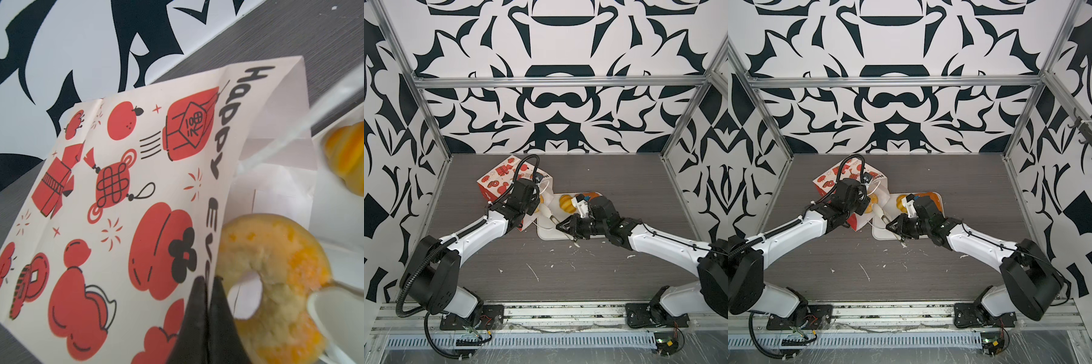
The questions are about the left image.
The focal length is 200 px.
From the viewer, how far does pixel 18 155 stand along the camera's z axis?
1.552ft

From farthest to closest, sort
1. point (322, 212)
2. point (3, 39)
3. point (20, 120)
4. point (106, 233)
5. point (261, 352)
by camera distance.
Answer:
point (20, 120) → point (3, 39) → point (322, 212) → point (106, 233) → point (261, 352)

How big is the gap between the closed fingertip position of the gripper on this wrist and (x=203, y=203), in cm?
4.0

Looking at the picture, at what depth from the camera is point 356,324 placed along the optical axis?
0.09 m

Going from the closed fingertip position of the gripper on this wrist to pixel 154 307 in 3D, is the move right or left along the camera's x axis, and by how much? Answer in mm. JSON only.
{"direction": "left", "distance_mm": 26}

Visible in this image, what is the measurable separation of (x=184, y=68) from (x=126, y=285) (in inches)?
14.00

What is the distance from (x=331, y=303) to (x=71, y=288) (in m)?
0.17

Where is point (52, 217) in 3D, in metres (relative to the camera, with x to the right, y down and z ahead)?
(-0.120, 0.030, 0.209)

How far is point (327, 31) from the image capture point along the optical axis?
26.5 cm

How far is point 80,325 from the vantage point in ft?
0.50

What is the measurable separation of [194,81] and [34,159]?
47.2 centimetres

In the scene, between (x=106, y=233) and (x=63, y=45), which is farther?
(x=63, y=45)

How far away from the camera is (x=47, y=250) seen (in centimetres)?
19.6

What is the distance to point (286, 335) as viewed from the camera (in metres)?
0.10

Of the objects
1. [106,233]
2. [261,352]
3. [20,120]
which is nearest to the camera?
[261,352]

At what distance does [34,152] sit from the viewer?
47.9 cm

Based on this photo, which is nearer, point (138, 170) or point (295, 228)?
point (295, 228)

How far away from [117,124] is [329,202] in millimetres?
228

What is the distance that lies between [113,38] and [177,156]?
31.7cm

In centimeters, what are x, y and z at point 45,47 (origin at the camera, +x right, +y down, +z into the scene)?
(-21.3, -20.0, 34.3)

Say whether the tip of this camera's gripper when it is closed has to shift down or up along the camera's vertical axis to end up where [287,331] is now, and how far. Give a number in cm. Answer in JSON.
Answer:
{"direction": "down", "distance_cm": 2.6}

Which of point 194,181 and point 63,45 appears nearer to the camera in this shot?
point 194,181

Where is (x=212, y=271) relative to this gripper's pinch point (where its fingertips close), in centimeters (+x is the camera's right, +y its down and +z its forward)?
(0.1, -1.4, -1.5)

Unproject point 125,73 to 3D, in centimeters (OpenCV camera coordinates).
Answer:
(-10.6, -19.9, 40.4)

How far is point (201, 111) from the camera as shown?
0.15 m

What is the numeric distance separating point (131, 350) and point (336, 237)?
196mm

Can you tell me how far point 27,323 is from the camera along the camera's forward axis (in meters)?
0.18
